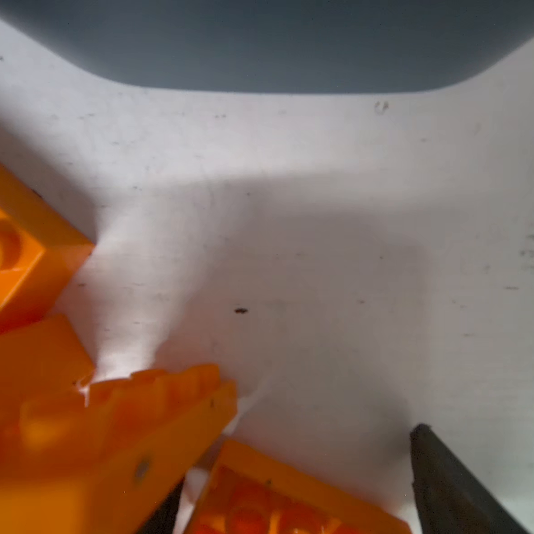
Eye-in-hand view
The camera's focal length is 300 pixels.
how far is the hand from the orange brick seen at (290, 507) at the finger tips
Use cm. I estimate 1.6 cm.
